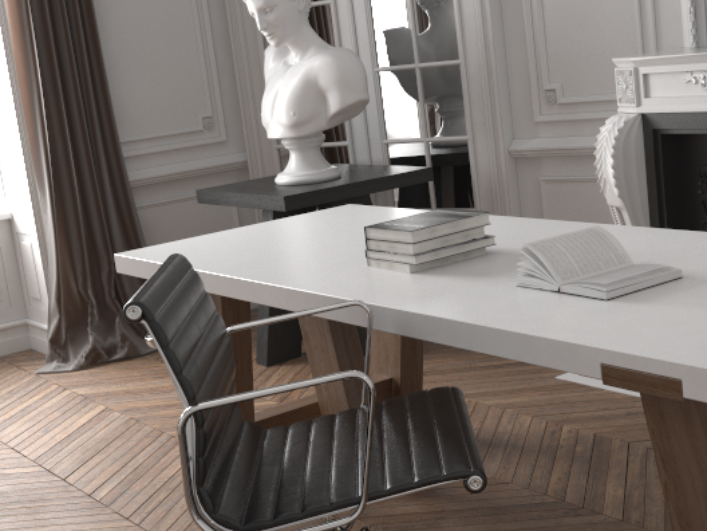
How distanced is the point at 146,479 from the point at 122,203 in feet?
6.92

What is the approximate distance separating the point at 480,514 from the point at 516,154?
2223 mm

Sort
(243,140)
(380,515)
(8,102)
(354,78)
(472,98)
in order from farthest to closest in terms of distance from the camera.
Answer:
(243,140) > (8,102) > (472,98) > (354,78) > (380,515)

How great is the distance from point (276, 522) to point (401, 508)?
1332 millimetres

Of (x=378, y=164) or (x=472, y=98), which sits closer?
(x=472, y=98)

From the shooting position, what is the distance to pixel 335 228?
12.1ft

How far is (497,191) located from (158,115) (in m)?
1.81

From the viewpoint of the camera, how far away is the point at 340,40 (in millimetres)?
5565

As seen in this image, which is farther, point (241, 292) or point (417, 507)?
point (417, 507)

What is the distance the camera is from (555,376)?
4.42m

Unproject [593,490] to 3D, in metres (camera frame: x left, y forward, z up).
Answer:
(-0.68, 3.31, -0.63)

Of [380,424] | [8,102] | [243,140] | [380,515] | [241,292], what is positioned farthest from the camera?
[243,140]

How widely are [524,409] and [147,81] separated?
2771 mm

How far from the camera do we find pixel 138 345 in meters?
5.60

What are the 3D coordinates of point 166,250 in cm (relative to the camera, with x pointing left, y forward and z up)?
(57, 369, 5)

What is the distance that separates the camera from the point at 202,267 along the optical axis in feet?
10.8

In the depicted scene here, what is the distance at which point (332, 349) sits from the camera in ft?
11.6

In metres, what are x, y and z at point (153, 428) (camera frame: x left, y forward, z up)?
(0.74, 4.42, -0.60)

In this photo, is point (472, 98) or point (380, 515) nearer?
point (380, 515)

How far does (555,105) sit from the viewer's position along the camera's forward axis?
4.98 metres

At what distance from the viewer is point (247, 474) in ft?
7.56

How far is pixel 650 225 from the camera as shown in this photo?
170 inches

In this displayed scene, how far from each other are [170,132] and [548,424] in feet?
9.27
